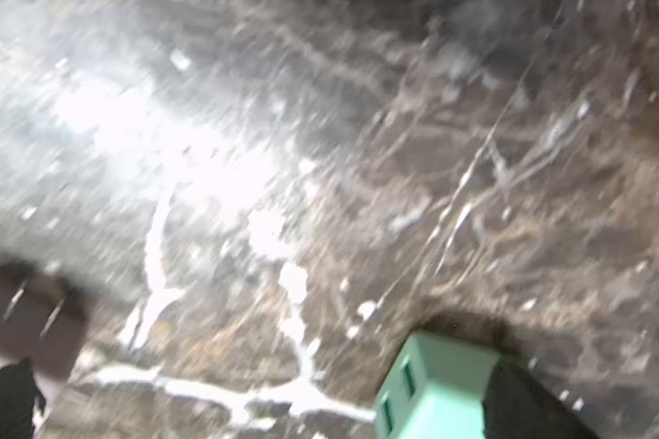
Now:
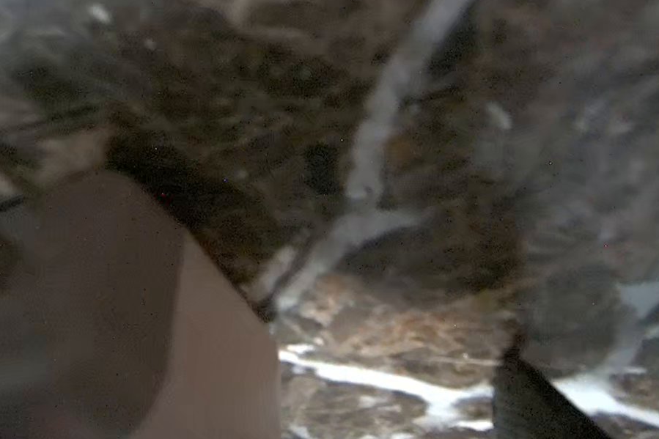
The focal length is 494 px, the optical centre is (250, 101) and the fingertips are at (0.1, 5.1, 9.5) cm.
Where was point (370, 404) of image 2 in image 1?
[201, 411]
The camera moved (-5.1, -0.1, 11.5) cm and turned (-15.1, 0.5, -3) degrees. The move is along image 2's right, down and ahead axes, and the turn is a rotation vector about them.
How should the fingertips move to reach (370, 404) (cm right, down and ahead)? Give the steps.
Match in image 1: (201, 411)
Lens distortion: small
Without the rotation = (201, 411) rotated by (15.1, -0.5, 3) degrees = (191, 250)
Parallax in x = 191 − 370 = -179 px
Pixels from centre = 191 − 250 = -59 px
Depth = (focal length × move right − pixels from centre × move ahead) ÷ parallax = (494 × (-5.1) − (-59) × 11.5) ÷ (-179) = (-2519.4 − (-678.5)) ÷ (-179) = -1840.9 ÷ (-179) = 10.3 cm
Right of the camera ≈ 2.5 cm
Down from the camera ≈ 5.9 cm
From the fingertips = (right, down, depth) − fingertips = (2.5, 5.9, 10.3) − (0.1, 5.1, 9.5) = (2.4, 0.8, 0.8) cm
Between the fingers? maybe
